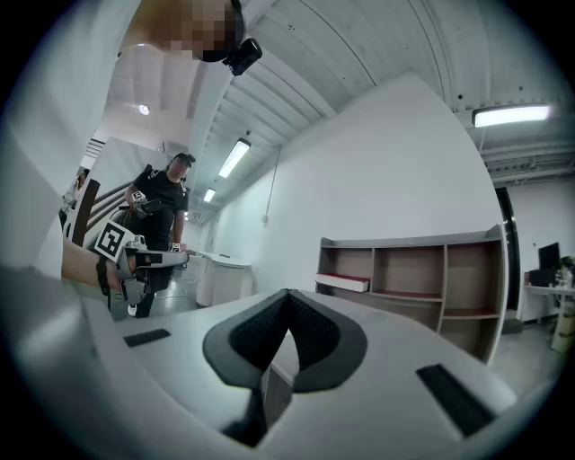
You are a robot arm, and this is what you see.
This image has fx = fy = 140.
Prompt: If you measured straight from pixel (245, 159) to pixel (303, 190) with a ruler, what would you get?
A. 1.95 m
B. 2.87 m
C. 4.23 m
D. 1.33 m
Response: A

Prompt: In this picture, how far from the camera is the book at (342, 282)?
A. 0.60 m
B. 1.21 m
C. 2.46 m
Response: A

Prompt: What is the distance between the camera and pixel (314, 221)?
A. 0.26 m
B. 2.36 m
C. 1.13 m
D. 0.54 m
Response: C

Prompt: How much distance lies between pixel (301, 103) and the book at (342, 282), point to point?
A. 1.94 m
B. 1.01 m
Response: A

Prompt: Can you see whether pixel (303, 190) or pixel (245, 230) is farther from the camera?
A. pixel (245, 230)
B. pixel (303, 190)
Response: A

